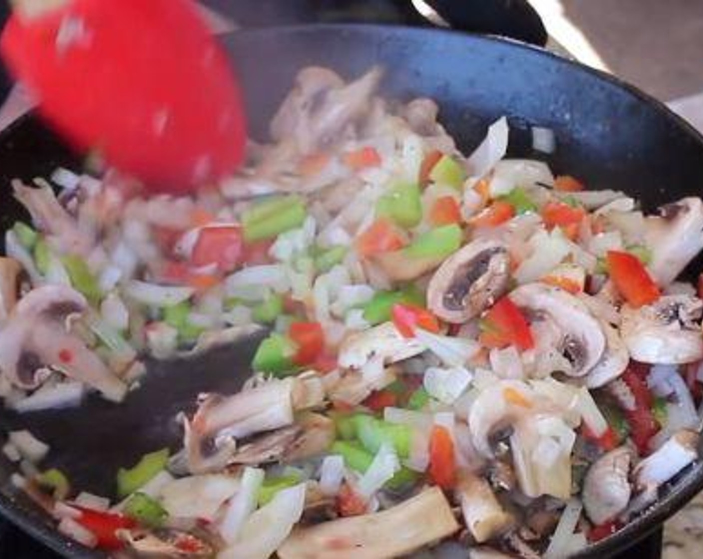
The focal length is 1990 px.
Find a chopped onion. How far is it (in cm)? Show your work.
Pixel: (241, 504)
Edges: (225, 541), (258, 468)
Size in pixels = √((258 - 225)² + (541 - 468)²) = 80 px
Actual size ≈ 2.7 cm
Distance from the camera = focal length · actual size / size in pixels = 1990 · 2.7 / 80 = 67.2 cm
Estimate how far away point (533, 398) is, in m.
0.681
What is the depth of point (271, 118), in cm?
84.6
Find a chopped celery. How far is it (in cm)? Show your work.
Pixel: (273, 217)
Edges: (244, 229), (304, 204)
Size in pixels = √((304 - 244)² + (229 - 204)²) = 65 px
Actual size ≈ 2.6 cm
Distance from the camera = focal length · actual size / size in pixels = 1990 · 2.6 / 65 = 79.6 cm
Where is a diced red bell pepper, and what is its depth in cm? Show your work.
Pixel: (641, 409)
Edges: (635, 362), (645, 454)
Size in pixels = √((645 - 635)² + (454 - 362)²) = 93 px
Actual size ≈ 3.3 cm
Distance from the camera = focal length · actual size / size in pixels = 1990 · 3.3 / 93 = 70.6 cm
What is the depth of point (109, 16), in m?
0.728
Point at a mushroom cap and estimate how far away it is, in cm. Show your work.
Pixel: (568, 322)
Edges: (529, 283), (599, 360)
Size in pixels = √((599 - 529)² + (360 - 283)²) = 104 px
Actual size ≈ 3.6 cm
Distance from the camera = focal length · actual size / size in pixels = 1990 · 3.6 / 104 = 68.9 cm
